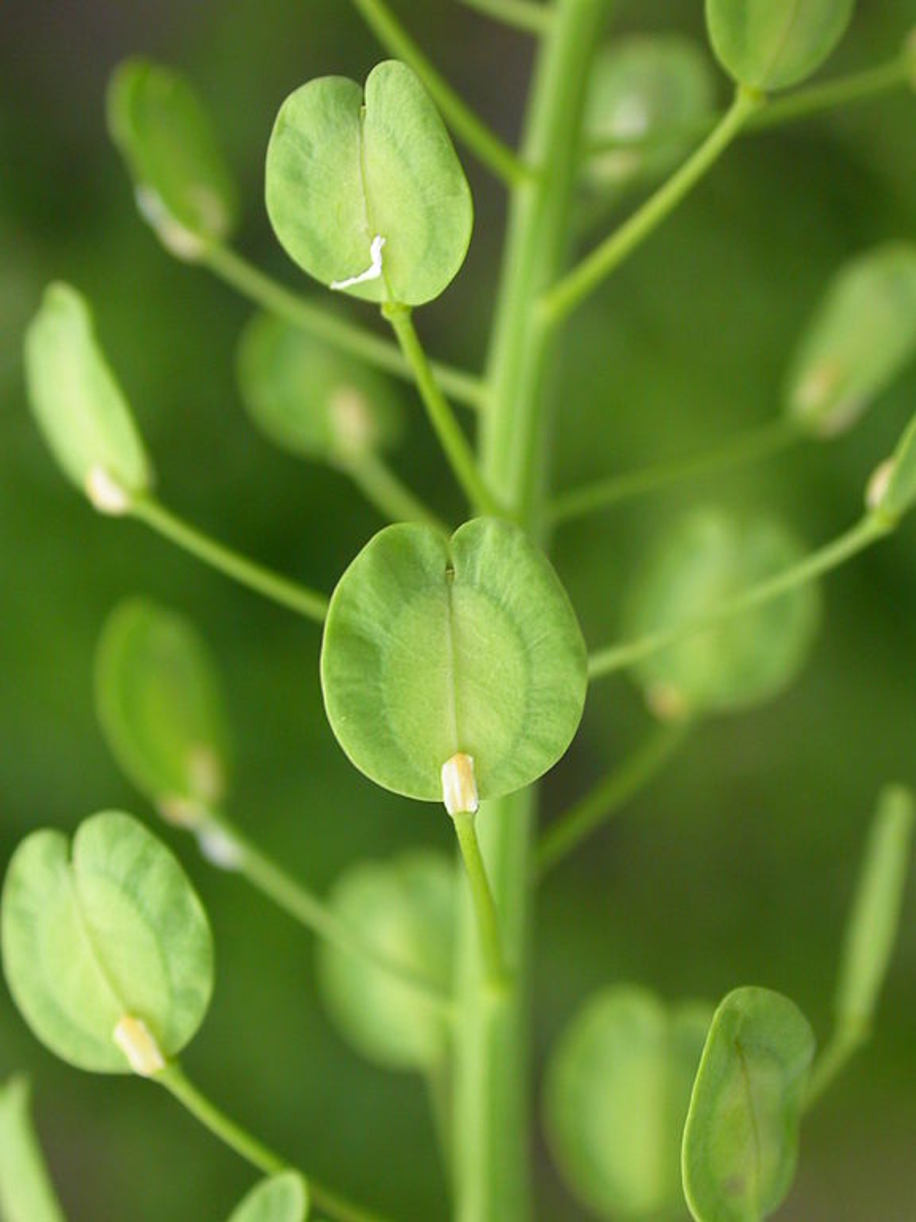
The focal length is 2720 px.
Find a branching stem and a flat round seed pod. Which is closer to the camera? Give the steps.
Branching stem: pixel (745, 600), depth ≈ 14.5 cm
Flat round seed pod: pixel (452, 659), depth ≈ 12.3 cm
Compare the depths: 12.3 < 14.5
Answer: flat round seed pod
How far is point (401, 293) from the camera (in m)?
0.126
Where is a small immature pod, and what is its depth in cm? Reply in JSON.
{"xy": [366, 182], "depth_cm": 12.4}
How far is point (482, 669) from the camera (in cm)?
12.3
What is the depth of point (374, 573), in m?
0.119
